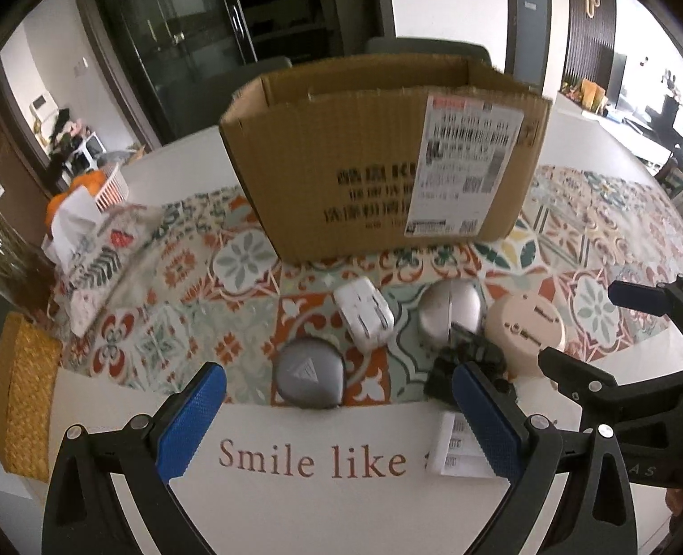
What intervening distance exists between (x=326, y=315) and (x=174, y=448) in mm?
182

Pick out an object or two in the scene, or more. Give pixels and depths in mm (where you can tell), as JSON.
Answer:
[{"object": "woven yellow holder", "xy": [22, 399]}, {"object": "grey case", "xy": [309, 379], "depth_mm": 180}, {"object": "white mat", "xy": [311, 488], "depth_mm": 159}, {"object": "silver oval case", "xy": [450, 308], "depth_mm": 193}, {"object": "tissue pouch", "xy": [96, 247]}, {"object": "white charger", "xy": [363, 317], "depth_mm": 182}]

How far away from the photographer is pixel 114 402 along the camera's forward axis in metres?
0.209

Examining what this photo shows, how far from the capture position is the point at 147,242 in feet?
1.112

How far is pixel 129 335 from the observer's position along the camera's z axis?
255 mm

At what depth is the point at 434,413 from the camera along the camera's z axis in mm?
179

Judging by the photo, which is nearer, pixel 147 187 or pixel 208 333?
pixel 208 333

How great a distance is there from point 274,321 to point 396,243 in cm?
13.1

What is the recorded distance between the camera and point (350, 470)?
0.539ft

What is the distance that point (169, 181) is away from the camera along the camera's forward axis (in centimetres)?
43.9

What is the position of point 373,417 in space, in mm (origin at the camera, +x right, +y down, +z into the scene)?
(24, 103, 185)

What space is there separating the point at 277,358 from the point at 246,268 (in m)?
0.123

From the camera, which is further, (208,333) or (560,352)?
(208,333)

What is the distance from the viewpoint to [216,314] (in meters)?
0.253

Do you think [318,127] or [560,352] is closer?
[560,352]

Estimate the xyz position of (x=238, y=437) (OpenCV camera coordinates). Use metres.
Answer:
(-0.084, 0.130, 0.186)

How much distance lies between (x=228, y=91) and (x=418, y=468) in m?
0.796

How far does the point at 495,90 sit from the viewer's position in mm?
190
